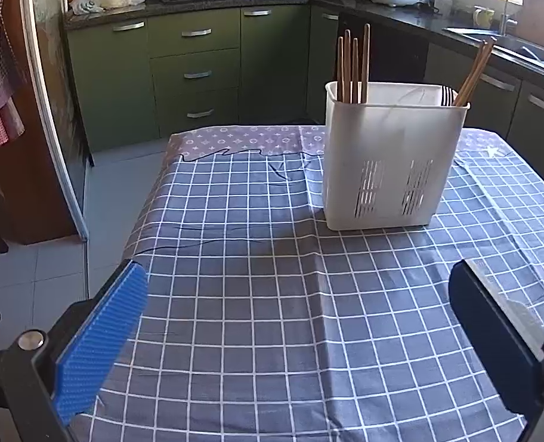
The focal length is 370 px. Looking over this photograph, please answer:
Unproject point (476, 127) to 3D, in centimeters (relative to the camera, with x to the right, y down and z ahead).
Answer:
(65.3, -28.1, 101.5)

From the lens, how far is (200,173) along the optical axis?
0.512 m

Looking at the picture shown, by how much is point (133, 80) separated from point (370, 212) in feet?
5.274

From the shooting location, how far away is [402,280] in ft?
1.172

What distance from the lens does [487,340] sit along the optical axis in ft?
0.259

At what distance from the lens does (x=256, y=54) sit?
1775 mm

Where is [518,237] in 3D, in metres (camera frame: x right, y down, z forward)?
(0.309, 0.032, 0.391)

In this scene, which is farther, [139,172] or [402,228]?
[139,172]

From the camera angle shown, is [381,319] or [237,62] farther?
[237,62]

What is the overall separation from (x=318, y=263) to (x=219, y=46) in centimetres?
161.4

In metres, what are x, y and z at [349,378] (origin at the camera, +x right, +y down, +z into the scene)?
(0.061, 0.132, 0.279)

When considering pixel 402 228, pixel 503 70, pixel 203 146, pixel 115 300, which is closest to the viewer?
pixel 115 300

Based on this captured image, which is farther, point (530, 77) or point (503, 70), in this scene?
point (503, 70)

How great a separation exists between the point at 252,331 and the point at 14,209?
4.596 feet

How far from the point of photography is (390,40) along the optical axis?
125.3 cm

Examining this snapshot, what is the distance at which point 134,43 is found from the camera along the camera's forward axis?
1.504 m

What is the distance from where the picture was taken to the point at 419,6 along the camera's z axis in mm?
1509

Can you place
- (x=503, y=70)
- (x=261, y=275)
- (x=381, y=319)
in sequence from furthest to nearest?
1. (x=503, y=70)
2. (x=261, y=275)
3. (x=381, y=319)

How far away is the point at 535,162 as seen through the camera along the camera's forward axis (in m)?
0.837

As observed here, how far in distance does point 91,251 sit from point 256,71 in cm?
123.1

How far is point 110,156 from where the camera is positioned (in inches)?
72.86

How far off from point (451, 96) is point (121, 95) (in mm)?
1678

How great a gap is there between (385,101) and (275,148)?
229mm
